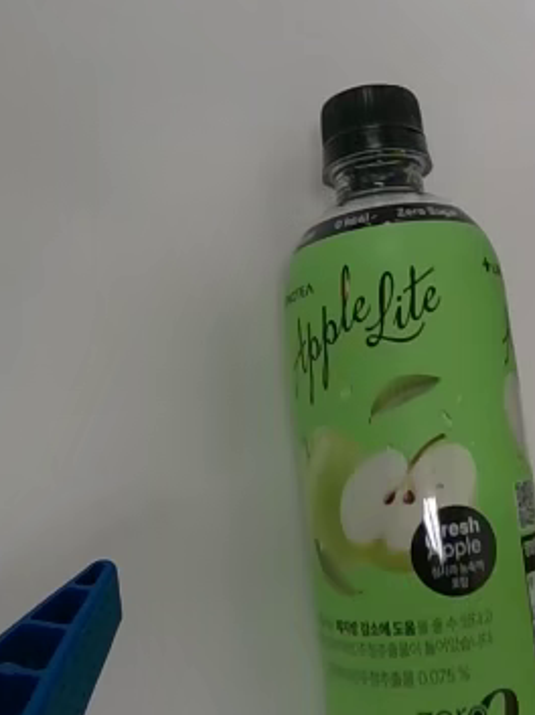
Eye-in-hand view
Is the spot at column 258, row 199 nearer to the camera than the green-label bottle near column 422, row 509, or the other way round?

green-label bottle near column 422, row 509

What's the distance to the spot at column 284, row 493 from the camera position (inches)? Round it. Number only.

10

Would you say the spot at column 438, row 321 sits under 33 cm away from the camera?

yes

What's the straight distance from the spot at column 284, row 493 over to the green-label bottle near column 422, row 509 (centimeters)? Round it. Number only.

6

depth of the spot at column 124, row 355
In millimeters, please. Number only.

233

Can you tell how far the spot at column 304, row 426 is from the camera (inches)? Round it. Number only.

8

